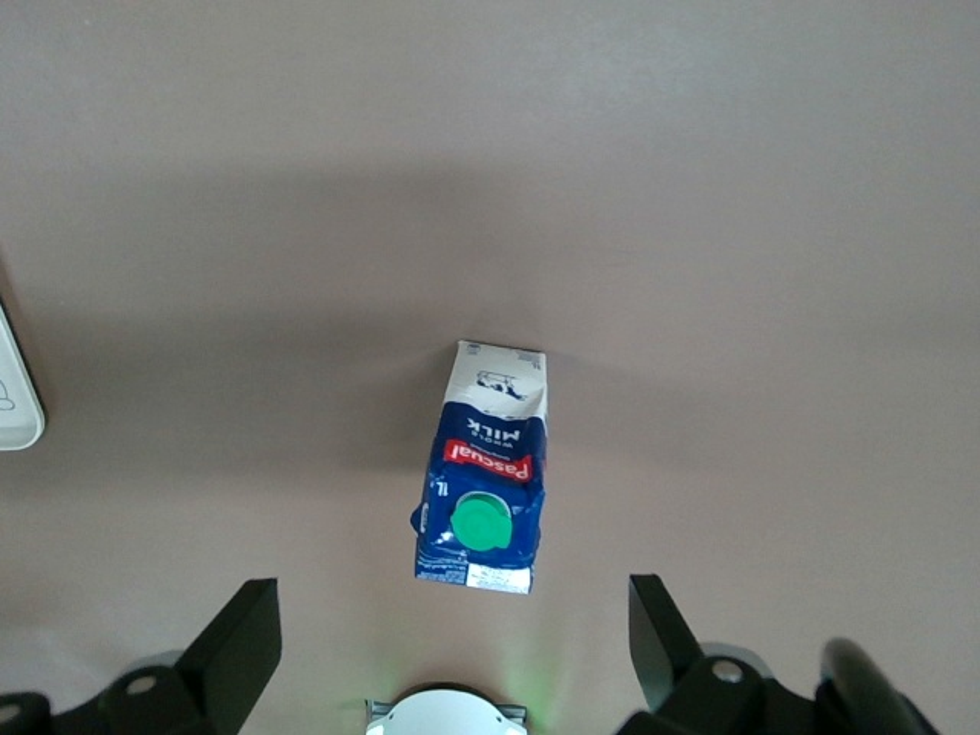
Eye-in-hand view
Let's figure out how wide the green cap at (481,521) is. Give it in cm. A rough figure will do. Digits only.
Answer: 3
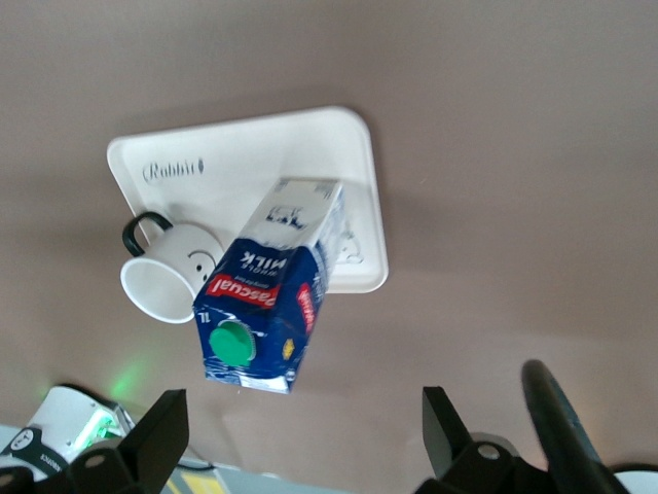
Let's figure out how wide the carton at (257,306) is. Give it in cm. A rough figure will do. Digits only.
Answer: 9
